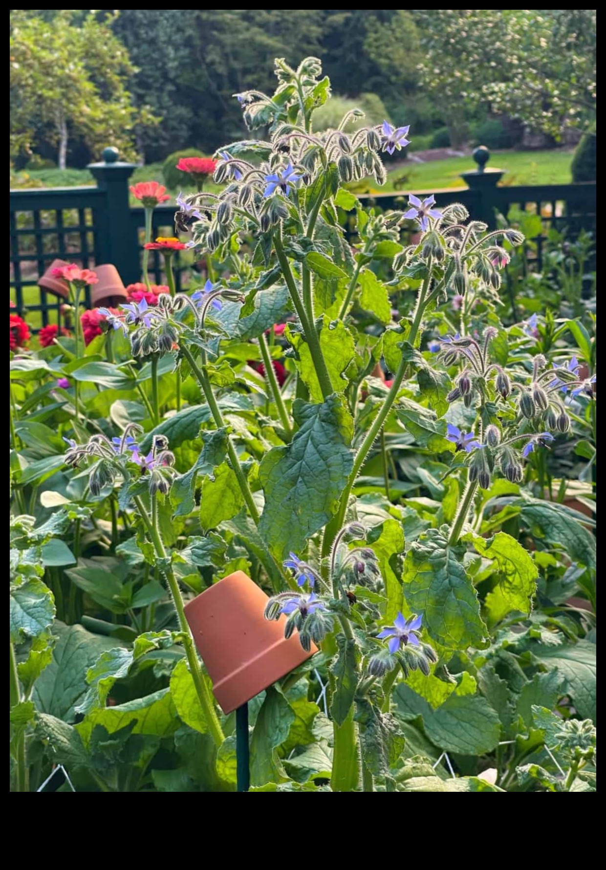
- At what distance from the camera does the large green leaf at (306, 476) appear (centimeters)? A rough figure will do. Spell it out.
- One hundred nineteen centimetres
- At what distance from the camera does the flower stem at (377, 422) appear (centimeters)? A rough figure will do. Spell it out.
- One hundred twenty-nine centimetres
- At what distance from the camera does the small terracotta pot at (241, 640) appear (centimeters)? A rough figure will do. Spell it out.
- One hundred twenty-two centimetres
- At what distance from the camera does the hairy stem at (183, 622) appear (centimeters)? A rough figure will do. Spell it out.
- One hundred thirty-nine centimetres
- At what distance from the camera does the green metal stake at (243, 748) appear (centimeters)? A rough figure will do. Spell it out.
- One hundred twenty-seven centimetres
- At what distance from the camera does pixel (560, 526) appear (centimeters)? A rough figure will do. Spell it out.
- One hundred fifty-four centimetres
